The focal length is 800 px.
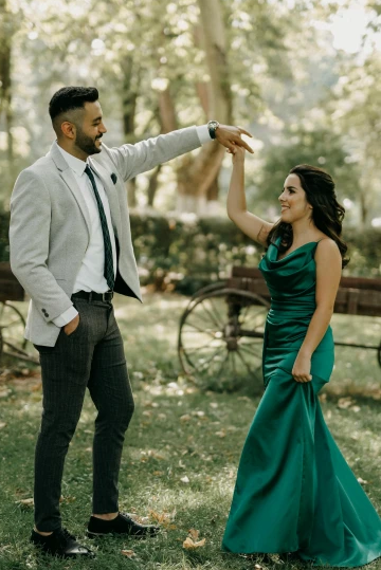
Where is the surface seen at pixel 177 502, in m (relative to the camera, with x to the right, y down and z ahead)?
(-0.08, 1.42, 5.31)

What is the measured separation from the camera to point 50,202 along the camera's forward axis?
13.4 ft

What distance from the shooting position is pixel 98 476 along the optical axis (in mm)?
4602

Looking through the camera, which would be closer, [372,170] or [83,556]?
[83,556]

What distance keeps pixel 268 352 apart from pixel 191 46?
15.3 metres

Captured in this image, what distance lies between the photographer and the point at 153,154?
4863 mm

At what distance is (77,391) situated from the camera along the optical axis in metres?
4.28

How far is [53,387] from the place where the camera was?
4.24 meters

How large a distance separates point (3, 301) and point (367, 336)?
632 cm

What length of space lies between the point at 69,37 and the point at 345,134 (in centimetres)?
1431

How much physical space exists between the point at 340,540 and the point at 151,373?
16.5 feet

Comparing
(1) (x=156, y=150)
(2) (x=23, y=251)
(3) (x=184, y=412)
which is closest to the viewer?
(2) (x=23, y=251)

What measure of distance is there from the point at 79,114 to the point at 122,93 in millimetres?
22465

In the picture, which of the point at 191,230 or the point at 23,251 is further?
the point at 191,230

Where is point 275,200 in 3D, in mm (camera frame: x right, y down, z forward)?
(3471, -3451, 32534)

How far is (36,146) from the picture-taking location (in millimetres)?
54797

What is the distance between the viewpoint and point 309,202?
15.0 feet

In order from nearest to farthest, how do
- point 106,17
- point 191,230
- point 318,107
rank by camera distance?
point 191,230 < point 106,17 < point 318,107

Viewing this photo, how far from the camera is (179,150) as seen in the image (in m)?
4.90

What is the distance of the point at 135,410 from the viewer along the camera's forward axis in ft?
24.8

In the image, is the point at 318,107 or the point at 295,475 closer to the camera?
the point at 295,475

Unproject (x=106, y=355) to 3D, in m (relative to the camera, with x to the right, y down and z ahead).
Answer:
(-0.46, 0.39, 4.45)

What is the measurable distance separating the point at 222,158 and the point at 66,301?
14.3m
